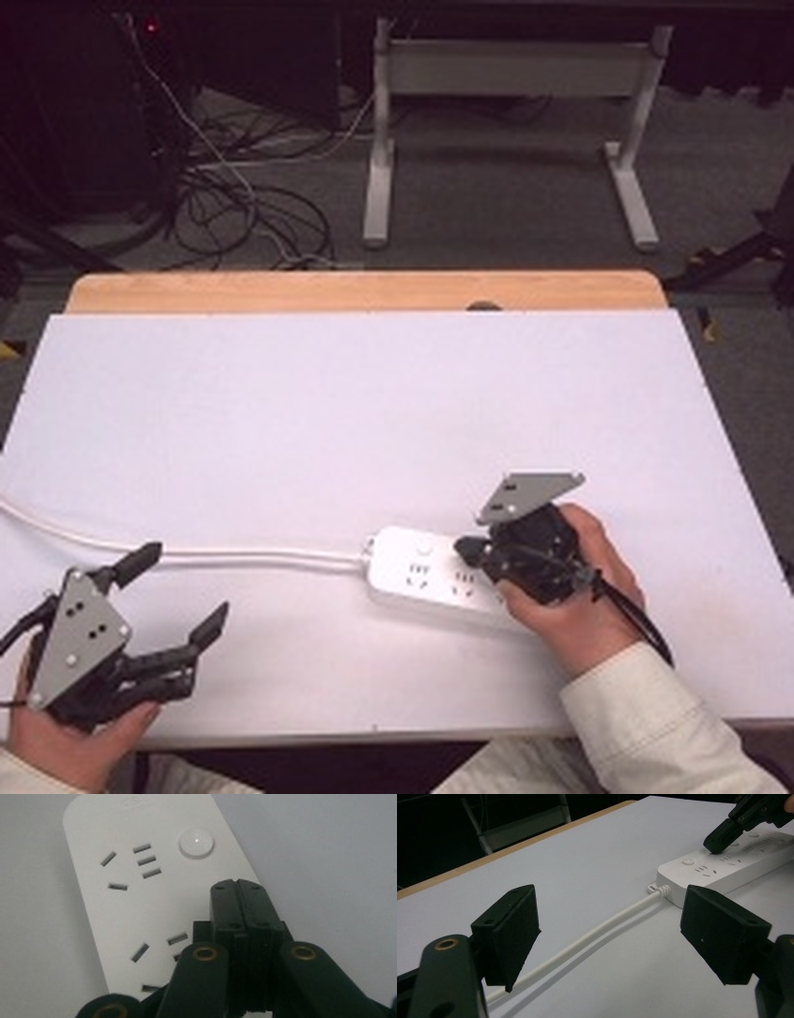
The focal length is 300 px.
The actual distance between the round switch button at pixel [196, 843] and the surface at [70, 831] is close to 5.5 centimetres.
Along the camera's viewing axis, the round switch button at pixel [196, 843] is 12.4 centimetres out.
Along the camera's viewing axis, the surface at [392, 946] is 14.4 centimetres out.
